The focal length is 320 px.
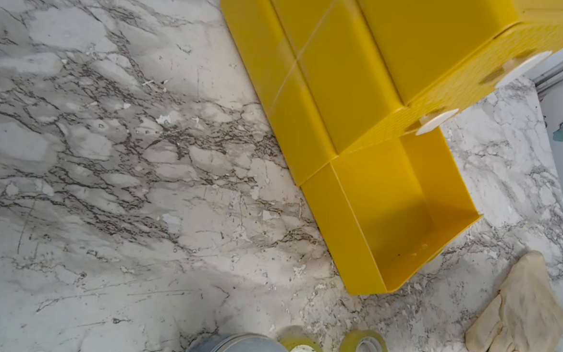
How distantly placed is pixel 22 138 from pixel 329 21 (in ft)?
0.77

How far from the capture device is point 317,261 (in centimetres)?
32.4

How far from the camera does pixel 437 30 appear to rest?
7.38 inches

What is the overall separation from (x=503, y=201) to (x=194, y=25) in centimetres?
52.0

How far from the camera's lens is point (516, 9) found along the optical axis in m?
0.16

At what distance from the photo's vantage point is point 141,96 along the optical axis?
11.97 inches

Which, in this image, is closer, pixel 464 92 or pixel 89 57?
pixel 464 92

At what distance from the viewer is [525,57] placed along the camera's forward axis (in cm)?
23.5

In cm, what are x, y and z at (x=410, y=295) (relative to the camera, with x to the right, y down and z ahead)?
(15.5, 13.4, 36.1)

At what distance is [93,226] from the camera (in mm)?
250

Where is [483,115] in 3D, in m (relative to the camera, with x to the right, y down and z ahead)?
(0.364, -0.098, 0.576)

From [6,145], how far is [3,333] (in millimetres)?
120

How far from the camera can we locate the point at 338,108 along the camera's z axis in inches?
10.24

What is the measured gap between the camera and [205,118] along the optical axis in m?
0.33

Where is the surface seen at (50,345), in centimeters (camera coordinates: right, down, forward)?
(-15.3, 10.6, 21.2)

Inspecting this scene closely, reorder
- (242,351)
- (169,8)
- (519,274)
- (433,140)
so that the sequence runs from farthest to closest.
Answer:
1. (519,274)
2. (433,140)
3. (169,8)
4. (242,351)

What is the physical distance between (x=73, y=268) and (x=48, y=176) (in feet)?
0.22

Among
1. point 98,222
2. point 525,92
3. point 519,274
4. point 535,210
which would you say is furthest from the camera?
point 525,92

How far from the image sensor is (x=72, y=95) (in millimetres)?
279

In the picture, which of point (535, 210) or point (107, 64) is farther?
point (535, 210)

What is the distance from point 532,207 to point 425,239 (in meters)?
0.33

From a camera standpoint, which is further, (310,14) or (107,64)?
(107,64)

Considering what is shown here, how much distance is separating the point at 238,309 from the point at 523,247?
19.67 inches
